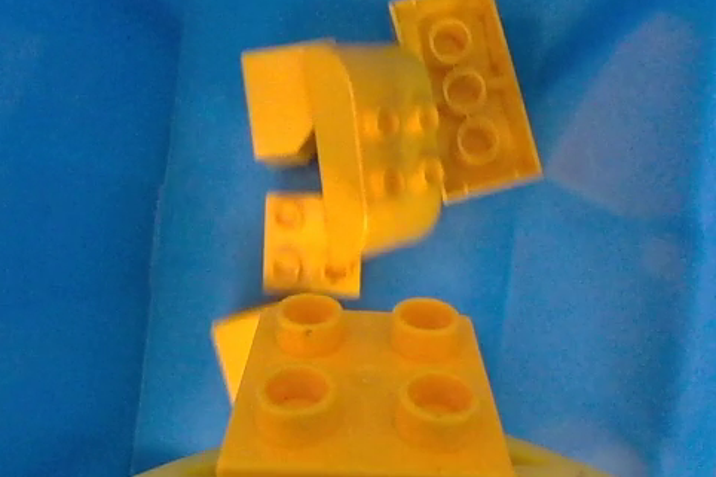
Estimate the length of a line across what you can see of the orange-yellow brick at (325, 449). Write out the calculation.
Real size ≈ 3.1 cm
Edges: (223, 449), (507, 449)
Size in pixels = 507 − 223 = 284 px
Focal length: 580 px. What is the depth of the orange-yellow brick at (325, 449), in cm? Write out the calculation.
Depth = focal length × real size ÷ size in pixels = 580 × 3.1 ÷ 284 = 6.3 cm
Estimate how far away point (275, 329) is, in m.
0.080
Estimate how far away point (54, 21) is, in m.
0.131
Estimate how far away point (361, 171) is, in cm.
16.1
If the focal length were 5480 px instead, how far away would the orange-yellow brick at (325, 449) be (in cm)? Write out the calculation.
Depth = focal length × real size ÷ size in pixels = 5480 × 3.1 ÷ 284 = 59.8 cm
